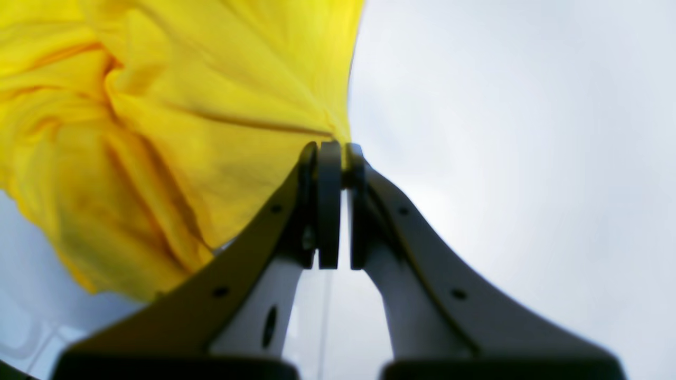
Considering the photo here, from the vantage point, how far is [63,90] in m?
0.150

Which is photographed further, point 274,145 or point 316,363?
point 316,363

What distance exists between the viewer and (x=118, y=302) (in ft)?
0.632

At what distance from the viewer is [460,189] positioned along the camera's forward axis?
6.97 inches

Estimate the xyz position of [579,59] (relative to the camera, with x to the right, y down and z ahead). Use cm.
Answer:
(13.4, -7.3, 16.0)

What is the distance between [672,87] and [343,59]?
0.617 feet

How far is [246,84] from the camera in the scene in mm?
142

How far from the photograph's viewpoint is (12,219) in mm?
192

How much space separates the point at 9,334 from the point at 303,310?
0.742 ft

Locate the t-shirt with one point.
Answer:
(184, 105)

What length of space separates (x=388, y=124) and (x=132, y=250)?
162mm

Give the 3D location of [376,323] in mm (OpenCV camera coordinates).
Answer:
(26, 91, 198)

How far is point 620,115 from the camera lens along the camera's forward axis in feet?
0.540

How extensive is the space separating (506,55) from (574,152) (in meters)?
0.071

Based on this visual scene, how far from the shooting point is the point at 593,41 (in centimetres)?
15.8

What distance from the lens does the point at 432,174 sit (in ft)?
0.577
